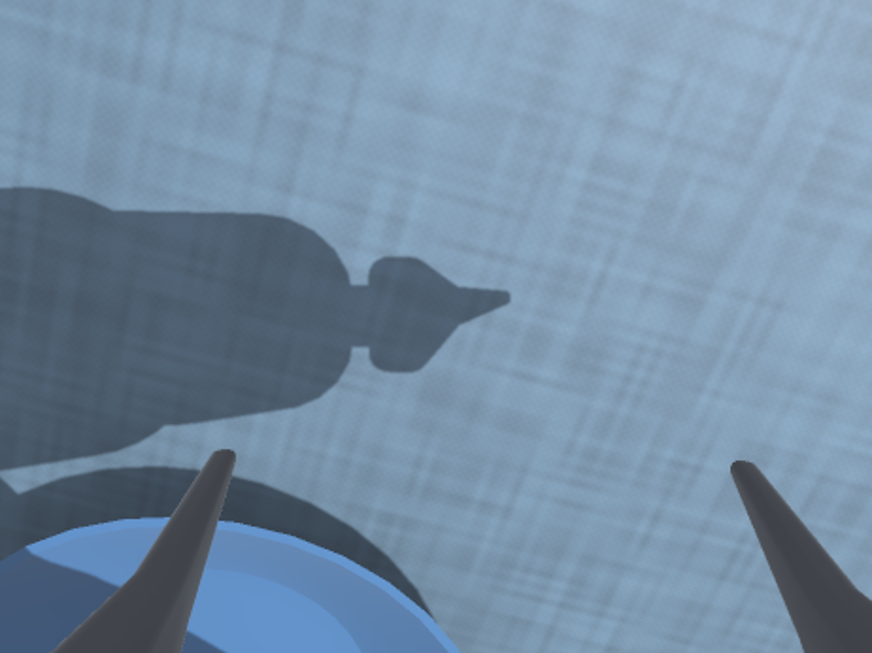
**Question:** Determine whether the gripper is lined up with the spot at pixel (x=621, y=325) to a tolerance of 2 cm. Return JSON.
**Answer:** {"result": false}

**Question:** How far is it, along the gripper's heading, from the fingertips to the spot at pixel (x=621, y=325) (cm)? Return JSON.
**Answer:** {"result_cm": 7.9}

